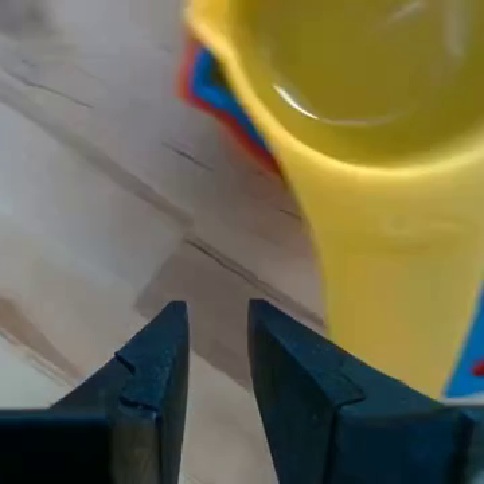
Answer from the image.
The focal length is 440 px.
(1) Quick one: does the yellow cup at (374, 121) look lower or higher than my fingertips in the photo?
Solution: The yellow cup at (374, 121) is higher in the photo.
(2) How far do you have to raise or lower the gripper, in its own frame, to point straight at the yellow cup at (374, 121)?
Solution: The TCP, moving up or down in the tool frame to center on the yellow cup at (374, 121), needs to go 4.4 centimeters up.
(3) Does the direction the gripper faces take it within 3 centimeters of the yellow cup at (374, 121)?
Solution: no
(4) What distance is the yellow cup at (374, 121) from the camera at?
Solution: The image puts the yellow cup at (374, 121) at a depth of 13.3 centimeters.
